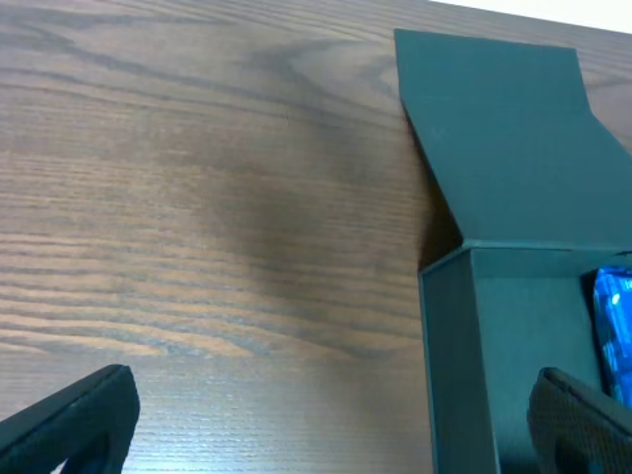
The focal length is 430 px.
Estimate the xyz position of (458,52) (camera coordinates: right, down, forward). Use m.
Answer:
(0.141, -0.183, 0.417)

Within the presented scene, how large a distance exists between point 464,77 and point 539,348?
257 mm

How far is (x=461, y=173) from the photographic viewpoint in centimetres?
31.6

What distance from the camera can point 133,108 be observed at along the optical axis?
0.349 m

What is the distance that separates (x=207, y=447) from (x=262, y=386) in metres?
0.052

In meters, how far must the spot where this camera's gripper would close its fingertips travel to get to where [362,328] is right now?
0.233

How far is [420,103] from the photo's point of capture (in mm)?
387

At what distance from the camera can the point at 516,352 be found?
0.333 meters

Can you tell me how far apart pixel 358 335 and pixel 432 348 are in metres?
0.055

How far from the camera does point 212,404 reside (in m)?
0.293

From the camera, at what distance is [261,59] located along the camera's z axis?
38.1cm

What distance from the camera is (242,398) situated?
0.973ft

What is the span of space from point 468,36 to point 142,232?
1.186 feet

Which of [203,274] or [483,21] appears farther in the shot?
[483,21]

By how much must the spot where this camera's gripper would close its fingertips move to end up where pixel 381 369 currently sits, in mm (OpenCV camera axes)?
(46, 64, 221)

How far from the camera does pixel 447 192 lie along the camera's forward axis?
0.297 m

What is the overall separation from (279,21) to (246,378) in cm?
31.4

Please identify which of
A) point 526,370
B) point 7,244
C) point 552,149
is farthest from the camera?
point 552,149

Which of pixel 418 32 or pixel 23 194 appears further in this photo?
pixel 418 32

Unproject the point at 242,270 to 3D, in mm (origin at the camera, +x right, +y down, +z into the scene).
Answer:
(-54, 25, 323)

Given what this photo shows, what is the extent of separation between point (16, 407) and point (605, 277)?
0.426 meters

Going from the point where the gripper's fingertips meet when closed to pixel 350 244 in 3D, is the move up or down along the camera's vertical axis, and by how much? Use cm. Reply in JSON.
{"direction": "up", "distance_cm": 2.8}

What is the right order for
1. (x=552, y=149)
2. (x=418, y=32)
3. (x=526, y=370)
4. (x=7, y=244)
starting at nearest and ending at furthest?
(x=7, y=244), (x=526, y=370), (x=552, y=149), (x=418, y=32)

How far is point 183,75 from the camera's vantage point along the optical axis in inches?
14.36

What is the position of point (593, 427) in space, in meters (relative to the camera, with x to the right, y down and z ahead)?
(0.047, 0.033, 0.071)

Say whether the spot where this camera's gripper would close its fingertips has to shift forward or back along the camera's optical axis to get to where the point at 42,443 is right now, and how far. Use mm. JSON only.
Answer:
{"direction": "back", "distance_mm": 28}
